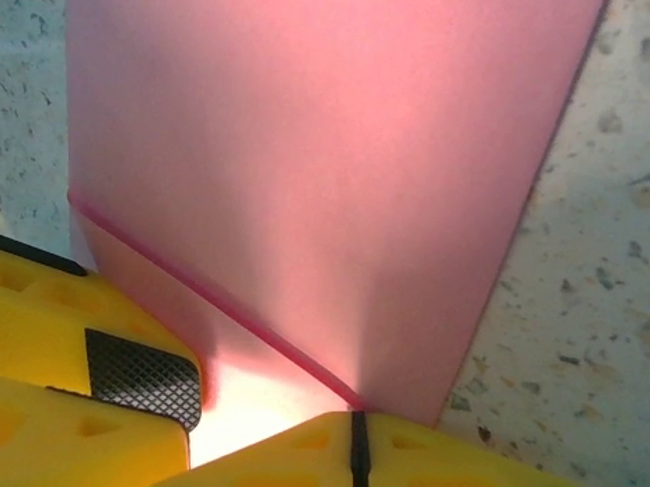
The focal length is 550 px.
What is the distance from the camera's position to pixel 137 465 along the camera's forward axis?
0.261ft

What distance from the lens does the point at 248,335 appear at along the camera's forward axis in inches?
4.08

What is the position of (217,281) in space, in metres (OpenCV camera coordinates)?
(-0.020, 0.007, 0.105)

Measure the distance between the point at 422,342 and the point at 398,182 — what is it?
24 mm

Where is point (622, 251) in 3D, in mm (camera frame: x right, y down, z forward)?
(34, 1, 61)

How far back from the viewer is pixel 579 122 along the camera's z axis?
60 millimetres

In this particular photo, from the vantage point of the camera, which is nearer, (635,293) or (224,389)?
(635,293)

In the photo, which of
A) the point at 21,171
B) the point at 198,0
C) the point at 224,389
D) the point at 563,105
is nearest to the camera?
the point at 563,105

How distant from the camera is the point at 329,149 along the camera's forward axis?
81mm

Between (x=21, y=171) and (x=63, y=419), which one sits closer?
(x=63, y=419)

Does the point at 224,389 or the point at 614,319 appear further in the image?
the point at 224,389

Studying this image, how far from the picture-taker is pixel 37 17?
11.5 cm

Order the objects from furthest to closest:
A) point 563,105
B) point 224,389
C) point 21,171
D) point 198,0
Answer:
1. point 21,171
2. point 224,389
3. point 198,0
4. point 563,105

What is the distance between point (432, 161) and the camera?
7.2cm

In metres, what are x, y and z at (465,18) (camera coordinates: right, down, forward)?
(0.017, -0.027, 0.064)

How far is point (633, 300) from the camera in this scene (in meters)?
0.06

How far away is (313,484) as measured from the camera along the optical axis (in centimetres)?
6.8

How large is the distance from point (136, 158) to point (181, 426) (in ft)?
0.17

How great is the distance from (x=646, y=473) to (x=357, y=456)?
0.121 feet

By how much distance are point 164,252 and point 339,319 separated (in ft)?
0.14

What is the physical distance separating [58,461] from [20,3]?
0.10m

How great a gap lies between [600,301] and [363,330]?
3.6cm

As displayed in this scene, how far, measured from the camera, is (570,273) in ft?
0.22
